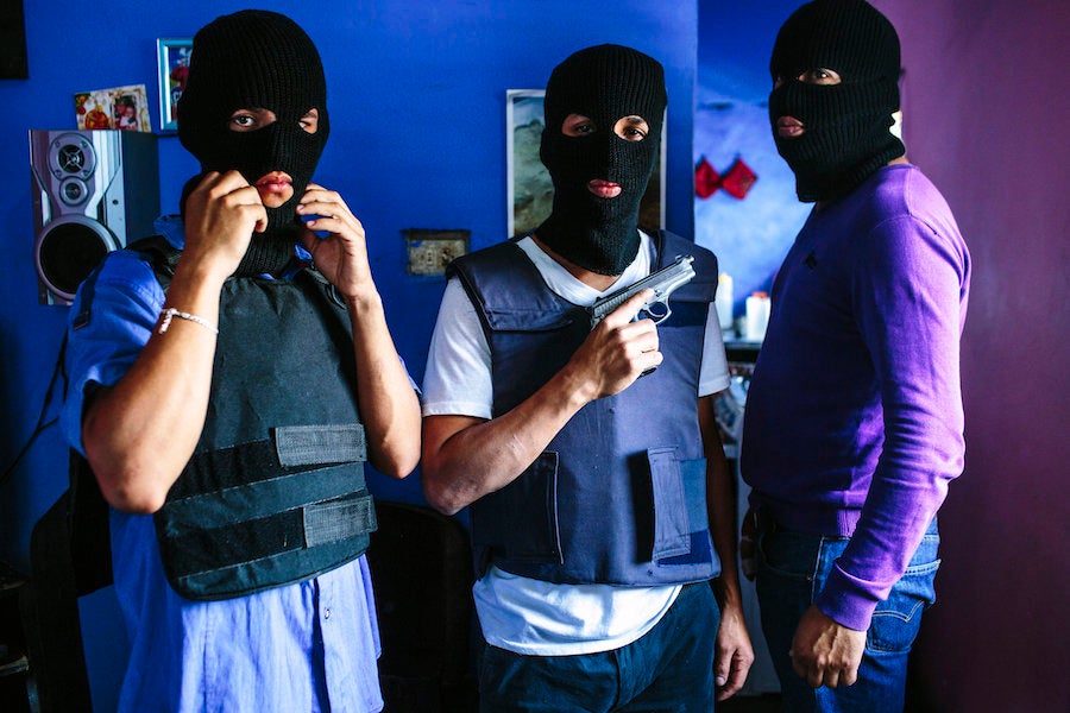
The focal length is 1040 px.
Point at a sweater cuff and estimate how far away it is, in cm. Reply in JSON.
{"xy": [848, 600], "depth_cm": 139.2}
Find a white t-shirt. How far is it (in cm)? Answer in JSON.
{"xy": [472, 397], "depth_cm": 147.2}
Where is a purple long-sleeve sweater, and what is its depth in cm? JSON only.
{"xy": [863, 382], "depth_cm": 149.3}
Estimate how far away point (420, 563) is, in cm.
205.2
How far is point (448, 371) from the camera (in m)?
1.477
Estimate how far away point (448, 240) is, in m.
2.058
